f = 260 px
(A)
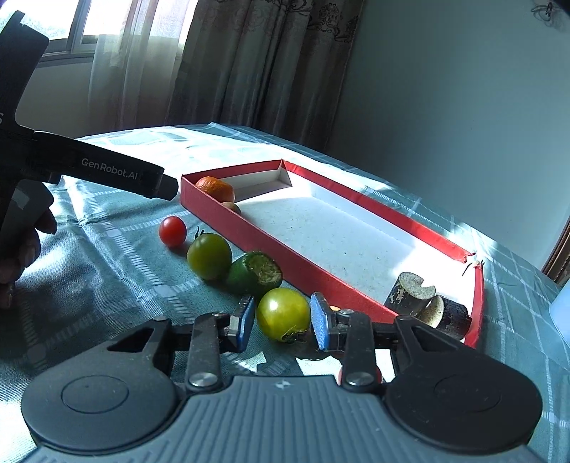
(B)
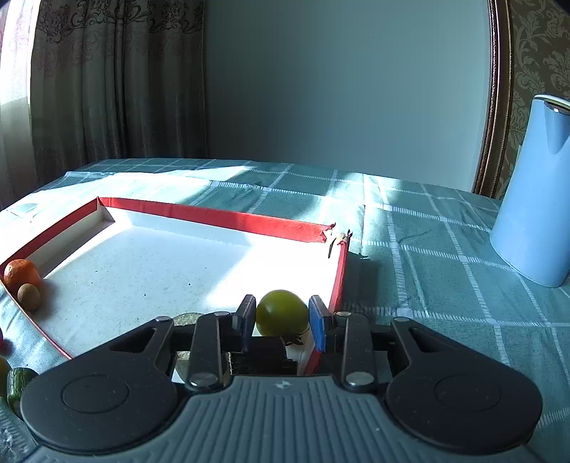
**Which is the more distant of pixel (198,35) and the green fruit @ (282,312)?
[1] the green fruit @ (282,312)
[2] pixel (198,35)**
2

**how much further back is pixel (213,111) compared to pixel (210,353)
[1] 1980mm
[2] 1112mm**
2

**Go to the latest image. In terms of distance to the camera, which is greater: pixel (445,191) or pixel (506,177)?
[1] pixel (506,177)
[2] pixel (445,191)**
1

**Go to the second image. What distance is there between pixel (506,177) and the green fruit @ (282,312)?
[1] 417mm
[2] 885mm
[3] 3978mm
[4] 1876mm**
2

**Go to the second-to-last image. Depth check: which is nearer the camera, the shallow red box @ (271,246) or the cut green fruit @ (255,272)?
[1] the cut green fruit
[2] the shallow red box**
1

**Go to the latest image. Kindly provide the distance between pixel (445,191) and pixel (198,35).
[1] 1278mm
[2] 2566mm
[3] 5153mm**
1

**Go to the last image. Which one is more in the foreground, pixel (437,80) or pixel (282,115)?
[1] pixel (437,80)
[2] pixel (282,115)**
1

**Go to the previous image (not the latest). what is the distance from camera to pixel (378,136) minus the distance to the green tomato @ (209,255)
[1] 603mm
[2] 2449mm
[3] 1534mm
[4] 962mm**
4

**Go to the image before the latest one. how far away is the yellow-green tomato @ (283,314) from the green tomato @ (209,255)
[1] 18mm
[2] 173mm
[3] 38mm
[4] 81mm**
4

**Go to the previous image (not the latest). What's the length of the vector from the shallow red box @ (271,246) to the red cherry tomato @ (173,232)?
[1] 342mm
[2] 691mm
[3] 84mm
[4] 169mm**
3

